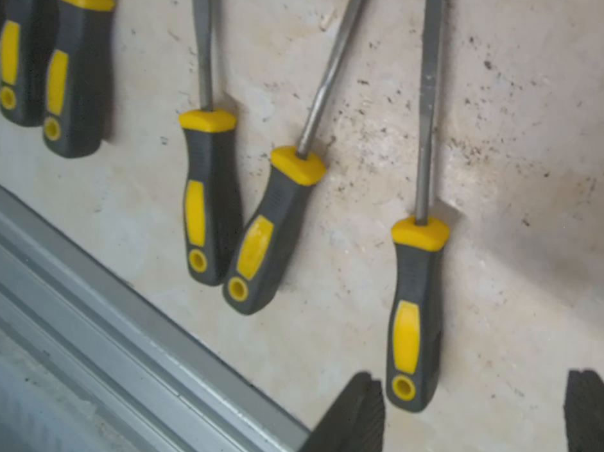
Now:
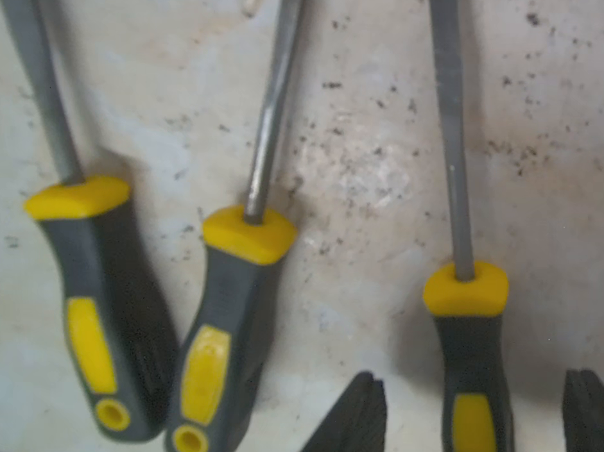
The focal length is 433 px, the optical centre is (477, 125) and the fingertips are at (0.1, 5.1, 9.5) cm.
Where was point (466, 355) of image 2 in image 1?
[412, 275]
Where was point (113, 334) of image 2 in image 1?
[208, 208]
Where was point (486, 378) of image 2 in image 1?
[422, 296]
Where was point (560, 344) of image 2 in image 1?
[481, 291]
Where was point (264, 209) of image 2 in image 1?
[309, 151]
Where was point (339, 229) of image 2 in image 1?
[352, 176]
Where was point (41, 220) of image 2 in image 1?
[184, 127]
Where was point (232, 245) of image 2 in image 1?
[286, 169]
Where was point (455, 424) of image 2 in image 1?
[396, 320]
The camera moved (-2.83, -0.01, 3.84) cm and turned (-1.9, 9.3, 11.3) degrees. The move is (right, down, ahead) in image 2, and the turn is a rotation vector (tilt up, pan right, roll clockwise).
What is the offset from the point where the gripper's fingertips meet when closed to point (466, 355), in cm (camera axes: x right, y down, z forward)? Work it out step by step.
Match in image 1: (412, 275)
Lens distortion: small
With the camera's turn undone = (412, 275) rotated by (1.9, -9.3, -11.3) degrees = (370, 281)
Shift in x = 370 − 466 = -96 px
Pixels from centre = 370 − 477 = -107 px
Depth = (focal length × move right − pixels from centre × move ahead) / shift = (433 × (-2.83) − (-107) × 3.84) / (-96) = (-1225.39 − (-410.88)) / (-96) = -814.51 / (-96) = 8.5 cm
Right of the camera ≈ -0.2 cm
Down from the camera ≈ 4.2 cm
Offset = (right, down, depth) − fingertips = (-0.2, 4.2, 8.5) − (0.1, 5.1, 9.5) = (-0.3, -0.9, -1.0) cm
If I closed now, would that point be between the fingertips? maybe
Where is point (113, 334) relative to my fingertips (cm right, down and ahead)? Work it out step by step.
Match in image 1: (208, 208)
Lens distortion: small
With the camera's turn undone = (208, 208) rotated by (1.9, -9.3, -11.3) degrees = (126, 267)
Shift in y = 267 − 334 = -67 px
Pixels from centre = 267 − 125 = 142 px
Depth = (focal length × move down − pixels from centre × move ahead) / shift = (433 × (-0.01) − 142 × 3.84) / (-67) = (-4.33 − 545.28) / (-67) = -549.61 / (-67) = 8.2 cm
Right of the camera ≈ -6.9 cm
Down from the camera ≈ 3.7 cm
Offset = (right, down, depth) − fingertips = (-6.9, 3.7, 8.2) − (0.1, 5.1, 9.5) = (-7.0, -1.4, -1.3) cm
If I closed now, would that point be between the fingertips? no
